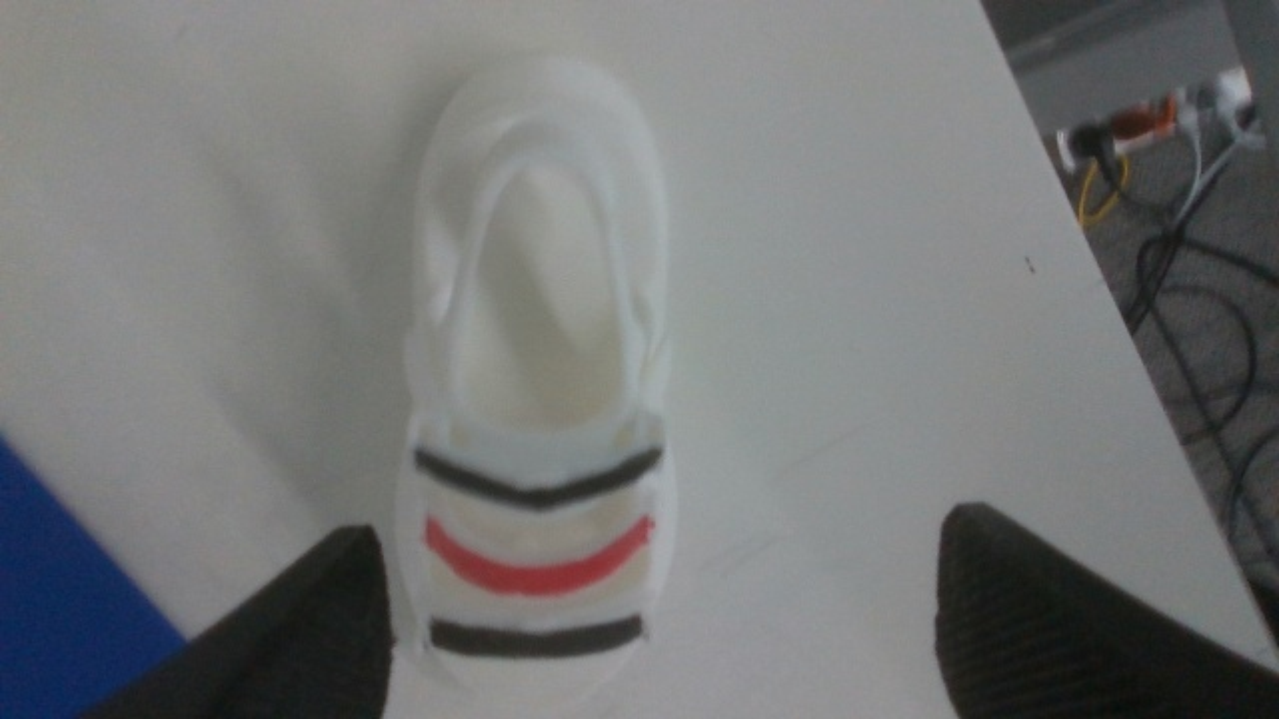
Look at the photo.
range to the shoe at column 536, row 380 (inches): 7.2
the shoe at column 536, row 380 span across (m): 0.053
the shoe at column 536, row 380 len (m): 0.114
